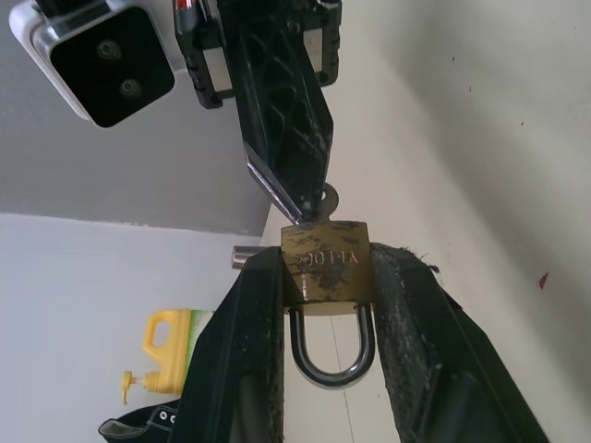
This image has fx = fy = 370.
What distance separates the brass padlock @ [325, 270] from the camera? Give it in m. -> 0.090 metres
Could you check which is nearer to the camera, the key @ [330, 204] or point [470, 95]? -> The key @ [330, 204]
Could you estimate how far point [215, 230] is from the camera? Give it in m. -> 0.975 metres
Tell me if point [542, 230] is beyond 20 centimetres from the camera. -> No
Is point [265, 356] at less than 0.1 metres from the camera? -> Yes
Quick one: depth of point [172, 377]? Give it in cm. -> 58.0 centimetres
